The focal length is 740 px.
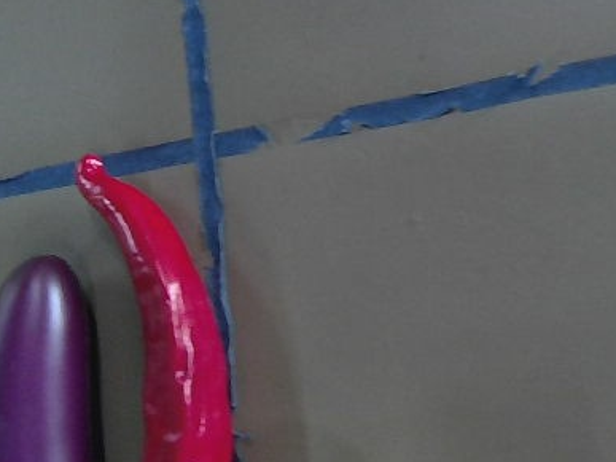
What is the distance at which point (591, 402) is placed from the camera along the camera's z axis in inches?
9.29

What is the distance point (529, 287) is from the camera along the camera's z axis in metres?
0.248

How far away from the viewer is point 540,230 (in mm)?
248

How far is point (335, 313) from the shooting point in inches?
10.71

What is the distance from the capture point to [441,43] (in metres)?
0.268

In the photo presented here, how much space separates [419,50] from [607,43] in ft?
0.218

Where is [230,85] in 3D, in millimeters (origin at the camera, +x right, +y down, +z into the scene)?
(-31, -58, 298)

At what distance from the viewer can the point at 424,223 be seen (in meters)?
0.263

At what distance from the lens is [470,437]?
249 mm

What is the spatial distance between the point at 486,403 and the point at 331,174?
101 mm

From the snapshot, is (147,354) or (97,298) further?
(97,298)

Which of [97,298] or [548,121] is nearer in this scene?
[548,121]

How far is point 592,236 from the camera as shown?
0.793ft

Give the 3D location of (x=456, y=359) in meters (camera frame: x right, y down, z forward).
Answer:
(0.052, 0.045, 0.254)

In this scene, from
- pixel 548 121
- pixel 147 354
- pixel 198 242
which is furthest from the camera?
pixel 198 242

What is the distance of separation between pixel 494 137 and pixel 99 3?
180 millimetres

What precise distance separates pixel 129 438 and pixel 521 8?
0.725 ft

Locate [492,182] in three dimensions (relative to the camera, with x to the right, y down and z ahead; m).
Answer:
(0.065, -0.017, 0.256)

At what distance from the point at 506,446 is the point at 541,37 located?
5.64 inches

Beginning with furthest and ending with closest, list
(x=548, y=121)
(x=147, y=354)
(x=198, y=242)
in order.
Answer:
(x=198, y=242)
(x=147, y=354)
(x=548, y=121)

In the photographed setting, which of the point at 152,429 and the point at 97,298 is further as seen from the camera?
the point at 97,298

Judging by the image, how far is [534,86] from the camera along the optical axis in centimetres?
25.4

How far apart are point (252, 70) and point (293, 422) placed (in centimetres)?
13.7
